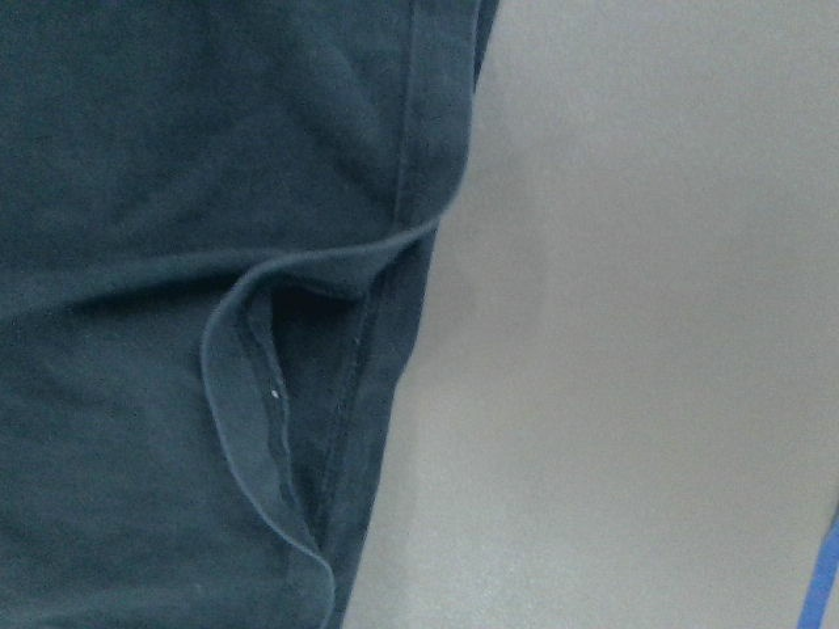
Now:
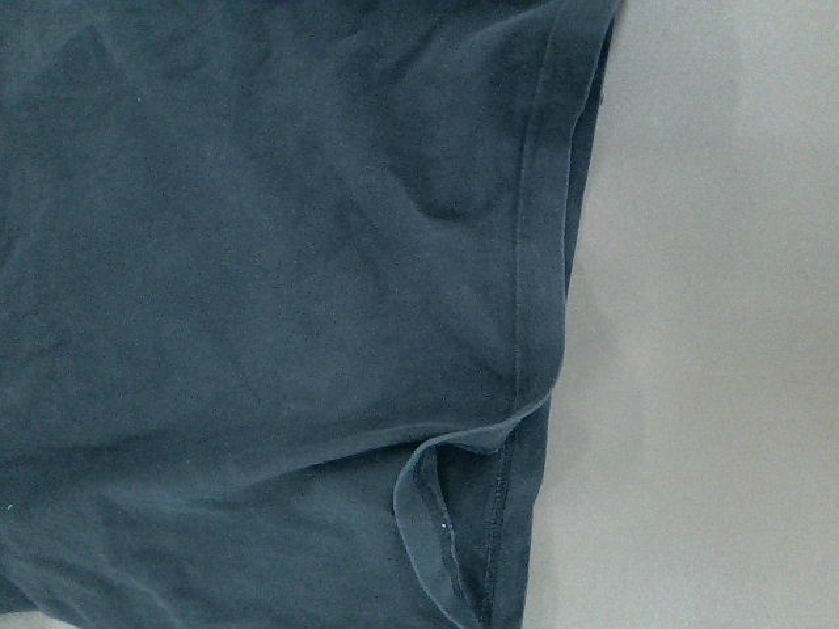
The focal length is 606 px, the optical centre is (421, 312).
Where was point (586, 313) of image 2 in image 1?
[496, 133]
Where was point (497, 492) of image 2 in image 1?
[352, 362]
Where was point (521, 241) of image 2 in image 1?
[423, 15]
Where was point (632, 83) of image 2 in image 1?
out of view
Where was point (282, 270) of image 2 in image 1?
[56, 4]
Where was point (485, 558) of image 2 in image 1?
[326, 452]
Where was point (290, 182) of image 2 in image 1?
out of view
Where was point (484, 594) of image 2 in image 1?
[319, 498]
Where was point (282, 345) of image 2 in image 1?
[47, 123]
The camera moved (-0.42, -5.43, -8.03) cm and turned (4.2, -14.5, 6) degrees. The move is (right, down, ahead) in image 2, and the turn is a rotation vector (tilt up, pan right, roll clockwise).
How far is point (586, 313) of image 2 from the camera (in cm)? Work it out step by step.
In image 1: (496, 133)
Lens distortion: small
With the camera's turn undone = (496, 133) rotated by (-4.2, 14.5, -6) degrees = (639, 156)
Disparity in y = 156 - 313 = -157 px
Pixels from centre = 156 - 312 = -156 px
Depth = (focal length * move down - pixels from centre * move ahead) / disparity = (606 * (-5.43) - (-156) * (-8.03)) / (-157) = (-3290.58 - 1252.68) / (-157) = -4543.26 / (-157) = 28.9 cm
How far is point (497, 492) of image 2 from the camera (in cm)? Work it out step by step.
In image 1: (352, 362)
Lens distortion: small
With the camera's turn undone = (352, 362) rotated by (-4.2, 14.5, -6) degrees = (514, 406)
Disparity in y = 406 - 492 = -86 px
Pixels from centre = 406 - 312 = 94 px
Depth = (focal length * move down - pixels from centre * move ahead) / disparity = (606 * (-5.43) - 94 * (-8.03)) / (-86) = (-3290.58 - (-754.82)) / (-86) = -2535.76 / (-86) = 29.5 cm
